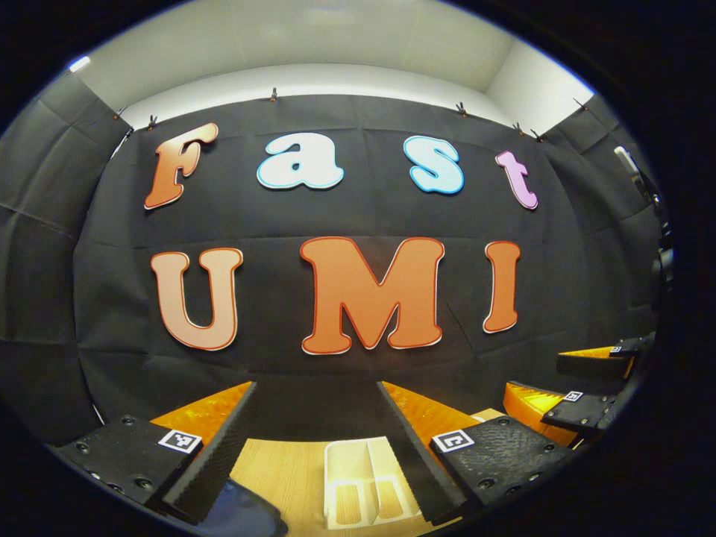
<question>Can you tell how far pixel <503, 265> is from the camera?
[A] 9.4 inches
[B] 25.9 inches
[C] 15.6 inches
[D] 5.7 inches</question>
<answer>[B]</answer>
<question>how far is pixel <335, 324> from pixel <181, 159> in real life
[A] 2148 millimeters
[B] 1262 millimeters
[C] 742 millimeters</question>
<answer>[C]</answer>
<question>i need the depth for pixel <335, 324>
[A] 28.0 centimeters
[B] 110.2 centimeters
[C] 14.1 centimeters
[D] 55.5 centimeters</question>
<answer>[D]</answer>
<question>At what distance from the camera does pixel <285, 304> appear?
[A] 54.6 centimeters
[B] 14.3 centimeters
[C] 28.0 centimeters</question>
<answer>[A]</answer>
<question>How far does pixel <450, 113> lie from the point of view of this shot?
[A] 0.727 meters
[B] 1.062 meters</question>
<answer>[A]</answer>
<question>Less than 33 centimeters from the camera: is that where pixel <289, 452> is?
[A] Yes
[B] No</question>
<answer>[B]</answer>
